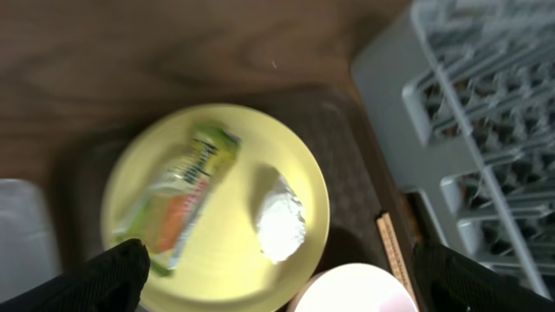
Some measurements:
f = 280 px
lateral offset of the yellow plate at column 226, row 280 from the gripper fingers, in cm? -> The TCP must translate sideways to align with the yellow plate at column 226, row 280, by 4.4 cm to the left.
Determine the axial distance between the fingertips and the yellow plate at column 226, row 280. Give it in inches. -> The along-axis distance from the fingertips to the yellow plate at column 226, row 280 works out to 3.8 in.
